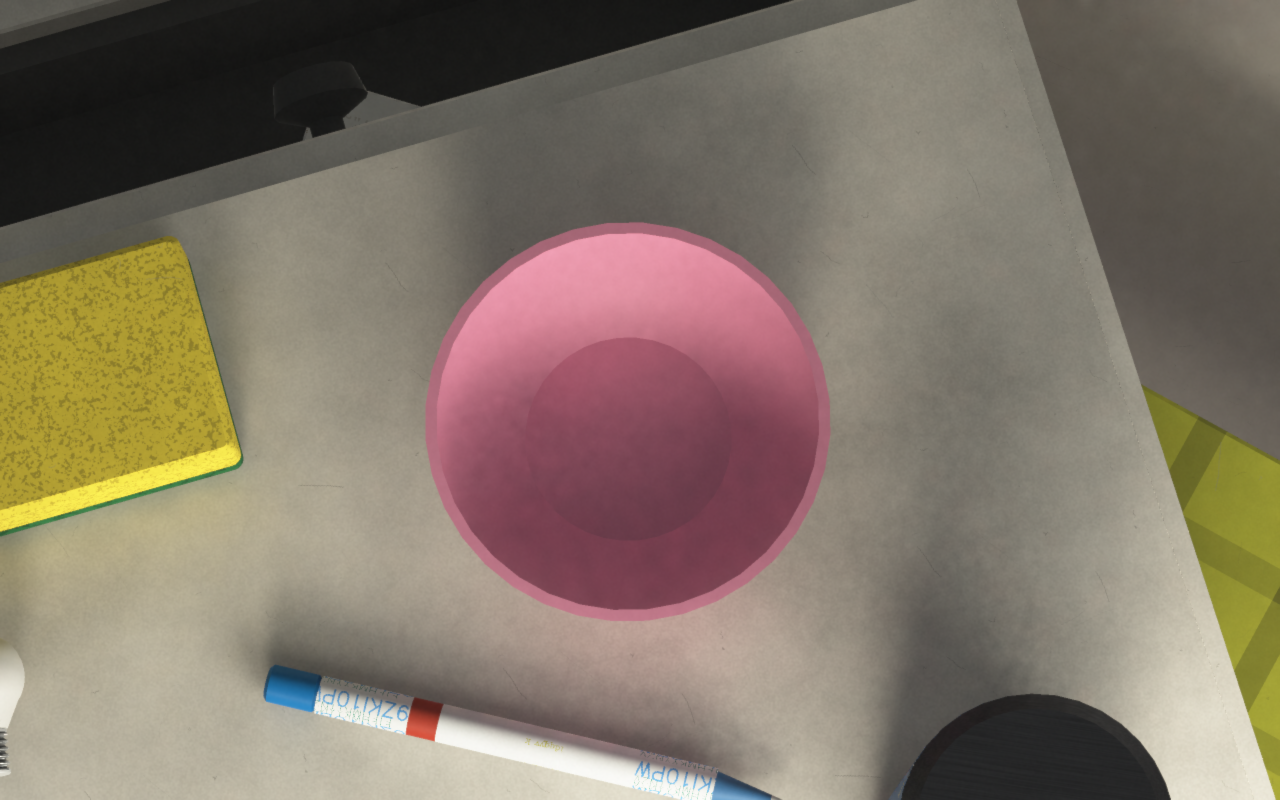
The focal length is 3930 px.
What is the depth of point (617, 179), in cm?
108.0
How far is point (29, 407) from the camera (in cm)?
104.2
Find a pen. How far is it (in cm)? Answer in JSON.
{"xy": [503, 737], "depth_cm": 104.1}
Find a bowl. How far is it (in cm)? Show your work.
Location: (627, 421)
Endpoints: (425, 421), (829, 421)
Span in the image = 829 − 425 = 404 px
Physical span ≈ 10.6 cm
Depth = focal length × physical span / span in the image = 3930 × 10.6 / 404 = 103.1 cm
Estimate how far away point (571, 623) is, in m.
1.057
